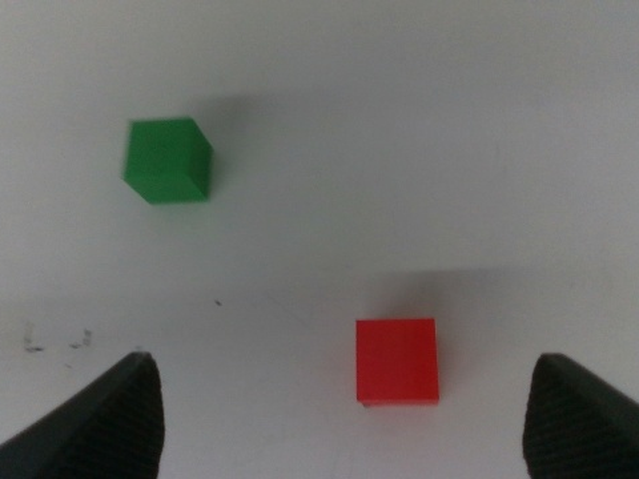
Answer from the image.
What is the separation between the fingertips and the red cube at column 397, row 345 in millimetres? Return JSON.
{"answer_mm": 260}
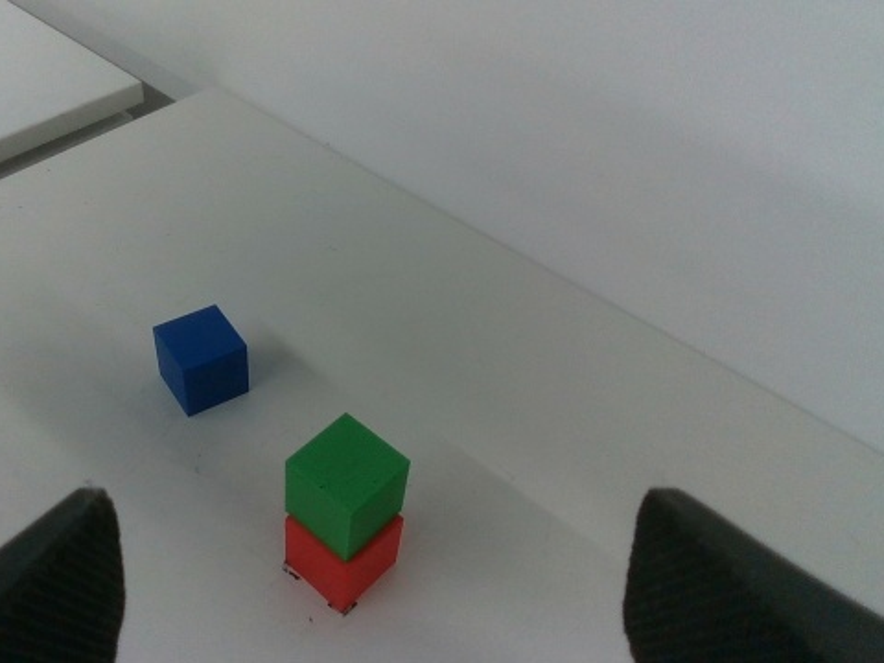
What is the separation between the fingertips and the red cube at column 341, row 579 in millimetres? Return JSON.
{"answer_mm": 377}
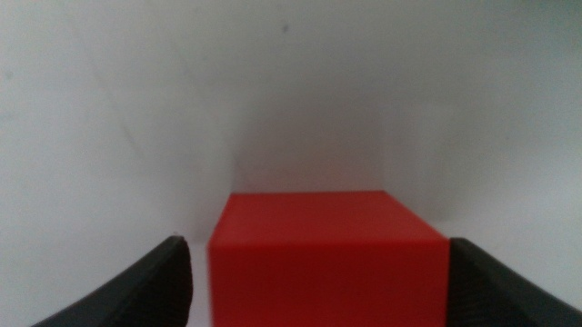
What is the separation between the fingertips and the red cube at column 328, row 259 in millimetres? Return JSON.
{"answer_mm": 29}
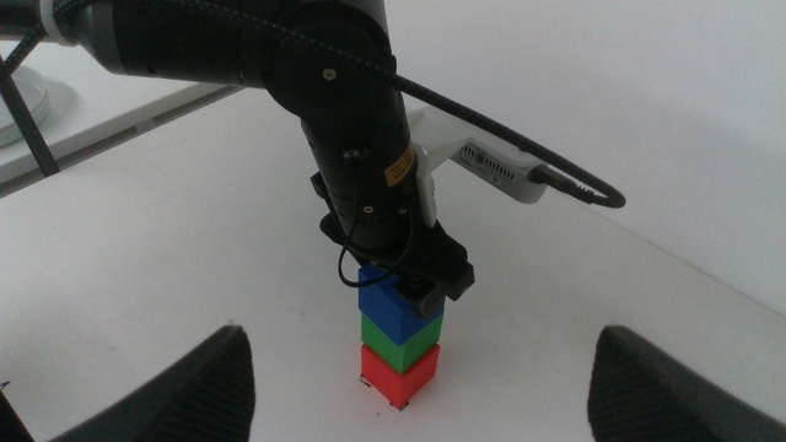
What is the separation between the fingertips and the green cube at column 402, row 355 in millimetres? Return JSON.
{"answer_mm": 334}
